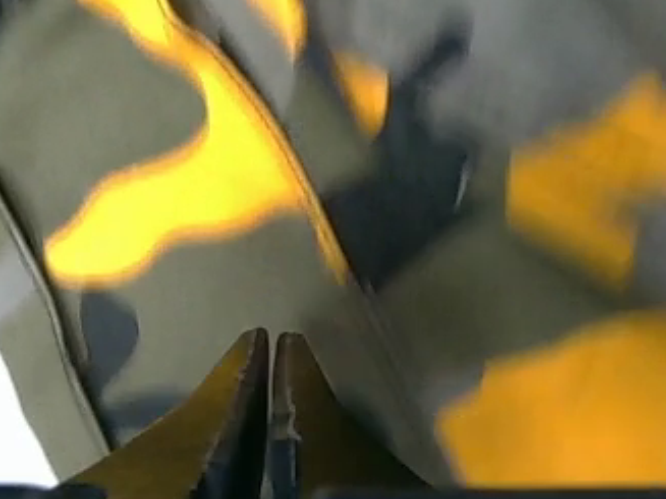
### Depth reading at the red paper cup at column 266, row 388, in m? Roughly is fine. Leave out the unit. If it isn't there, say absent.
absent

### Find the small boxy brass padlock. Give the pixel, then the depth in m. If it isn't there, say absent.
absent

